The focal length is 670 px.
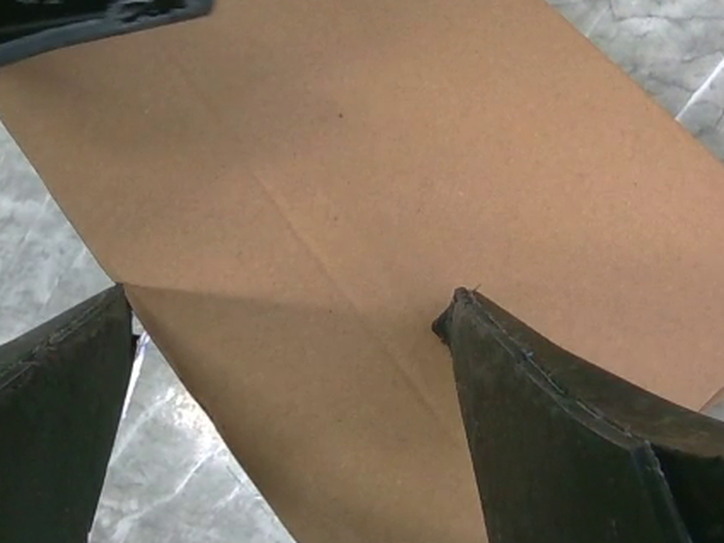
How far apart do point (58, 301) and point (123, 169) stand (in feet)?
0.497

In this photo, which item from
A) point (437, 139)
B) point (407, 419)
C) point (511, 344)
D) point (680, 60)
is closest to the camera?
point (511, 344)

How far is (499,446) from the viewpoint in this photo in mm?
117

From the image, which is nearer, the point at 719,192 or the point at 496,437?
the point at 496,437

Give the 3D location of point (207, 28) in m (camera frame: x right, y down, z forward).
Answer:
(-0.039, -0.061, 0.162)

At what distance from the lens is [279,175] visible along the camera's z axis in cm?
15.4

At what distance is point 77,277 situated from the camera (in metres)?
0.274

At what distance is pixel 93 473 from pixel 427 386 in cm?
7.0

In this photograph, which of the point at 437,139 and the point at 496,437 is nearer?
the point at 496,437

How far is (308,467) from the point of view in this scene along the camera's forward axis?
139mm

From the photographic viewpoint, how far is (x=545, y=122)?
0.569ft

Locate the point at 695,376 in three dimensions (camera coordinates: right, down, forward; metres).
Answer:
(0.076, 0.024, 0.161)

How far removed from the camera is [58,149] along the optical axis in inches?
5.73

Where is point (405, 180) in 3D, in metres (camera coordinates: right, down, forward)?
(0.010, -0.022, 0.161)

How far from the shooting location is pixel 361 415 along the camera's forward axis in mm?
144

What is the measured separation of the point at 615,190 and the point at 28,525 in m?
0.146

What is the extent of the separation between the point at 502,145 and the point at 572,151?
18mm

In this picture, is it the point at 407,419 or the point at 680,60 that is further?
the point at 680,60

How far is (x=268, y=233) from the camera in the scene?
5.91 inches

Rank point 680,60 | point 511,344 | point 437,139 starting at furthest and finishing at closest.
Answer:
point 680,60 > point 437,139 > point 511,344

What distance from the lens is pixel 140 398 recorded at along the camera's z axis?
0.263 m

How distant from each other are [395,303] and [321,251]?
20mm
